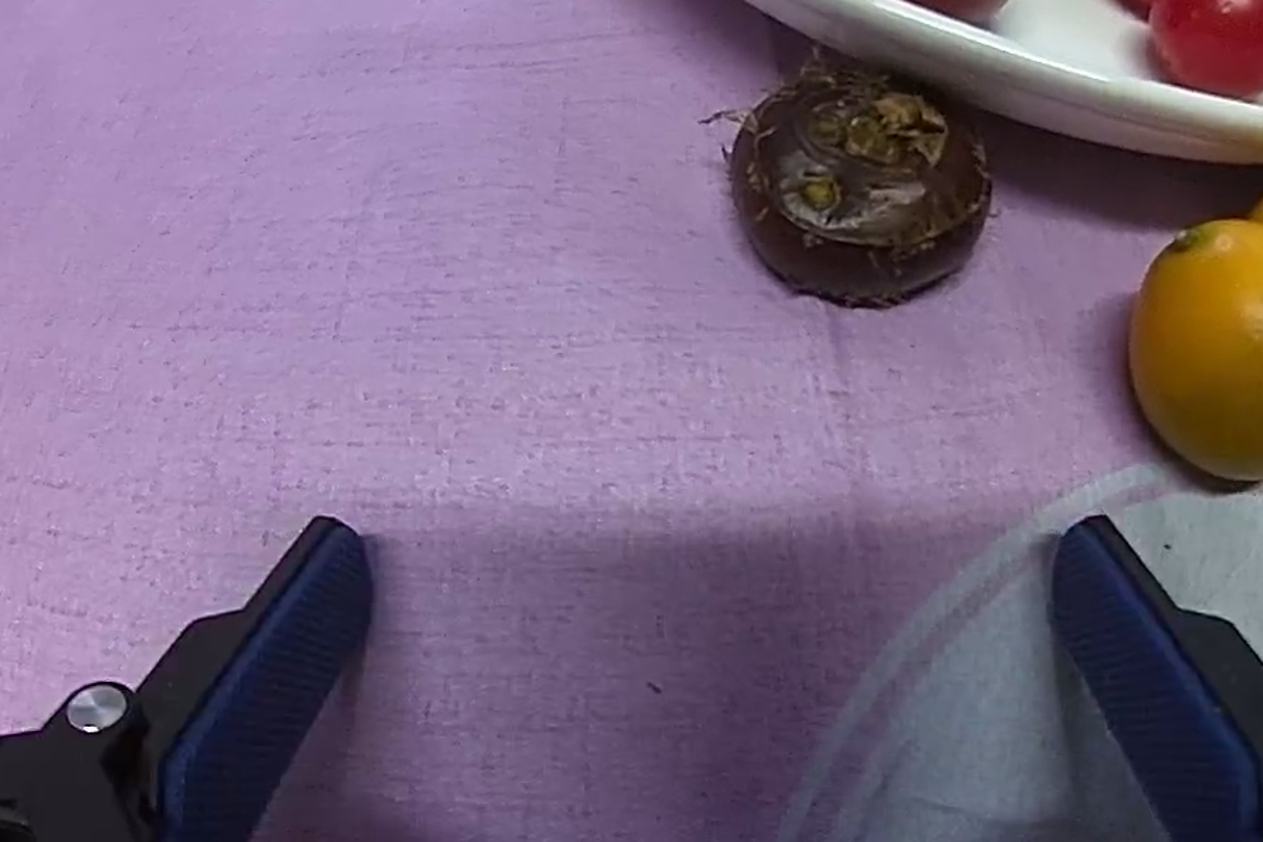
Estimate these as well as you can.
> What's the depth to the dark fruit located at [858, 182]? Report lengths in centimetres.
13.0 centimetres.
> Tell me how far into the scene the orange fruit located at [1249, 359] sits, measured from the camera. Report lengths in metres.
0.102 metres.
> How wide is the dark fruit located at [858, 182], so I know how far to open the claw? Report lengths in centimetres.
4.1 centimetres.
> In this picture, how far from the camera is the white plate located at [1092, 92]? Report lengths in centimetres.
11.8 centimetres.
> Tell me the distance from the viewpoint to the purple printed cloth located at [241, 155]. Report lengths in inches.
6.0 inches.
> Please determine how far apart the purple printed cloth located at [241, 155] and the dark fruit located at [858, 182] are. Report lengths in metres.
0.119 metres.
